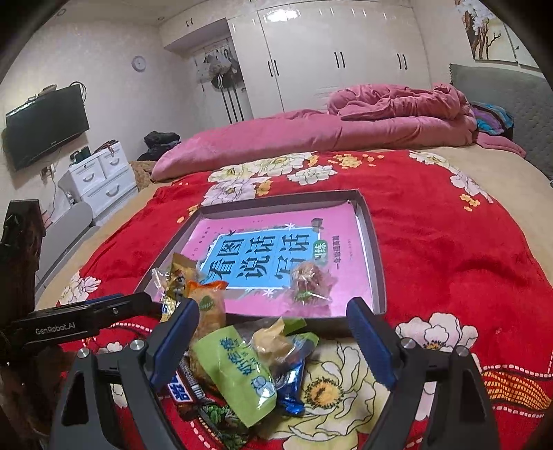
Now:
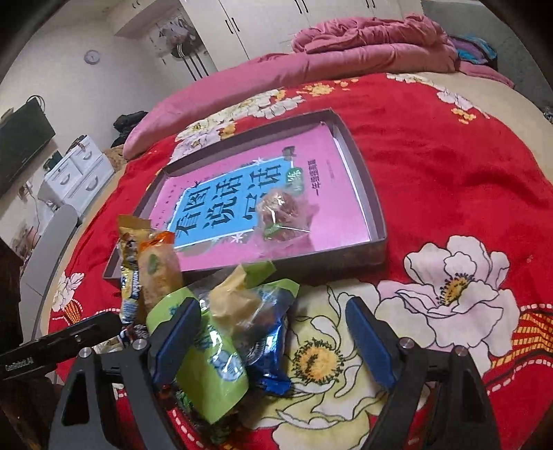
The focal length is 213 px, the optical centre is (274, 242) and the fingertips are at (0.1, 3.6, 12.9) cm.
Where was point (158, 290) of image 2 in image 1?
[209, 325]
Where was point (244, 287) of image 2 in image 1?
[283, 334]
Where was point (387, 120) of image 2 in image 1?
[403, 206]
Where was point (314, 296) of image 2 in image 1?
[326, 347]
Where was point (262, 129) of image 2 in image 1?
[296, 196]
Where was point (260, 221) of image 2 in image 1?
[294, 286]
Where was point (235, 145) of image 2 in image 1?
[269, 206]
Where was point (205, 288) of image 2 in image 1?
[248, 329]
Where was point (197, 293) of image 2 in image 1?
[241, 331]
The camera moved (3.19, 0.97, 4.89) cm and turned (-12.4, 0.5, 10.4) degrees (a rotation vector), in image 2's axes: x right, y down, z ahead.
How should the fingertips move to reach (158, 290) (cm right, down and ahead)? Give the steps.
Match in image 1: (209, 325)
Lens distortion: too large to triangulate
Depth ≈ 12.8 cm
Right of the camera ≈ -8.0 cm
Down from the camera ≈ 3.3 cm
Offset = (right, down, depth) − fingertips = (-8.0, 3.3, 12.8) − (0.1, 3.6, 12.9) = (-8.1, -0.3, -0.1) cm
If I closed now, would that point be between the fingertips? no
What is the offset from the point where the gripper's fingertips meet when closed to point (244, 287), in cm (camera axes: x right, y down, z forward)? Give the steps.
Match in image 1: (283, 334)
Lens distortion: too large to triangulate
Depth ≈ 11.7 cm
Right of the camera = (x − centre x) × depth ÷ focal length = (244 − 274) × 11.7 ÷ 213 = -1.6 cm
Down from the camera = (y − centre y) × depth ÷ focal length = (287 − 242) × 11.7 ÷ 213 = 2.5 cm
Offset = (right, down, depth) − fingertips = (-1.6, 2.5, 11.7) − (0.1, 3.6, 12.9) = (-1.7, -1.1, -1.2) cm
If I closed now, would that point be between the fingertips? maybe
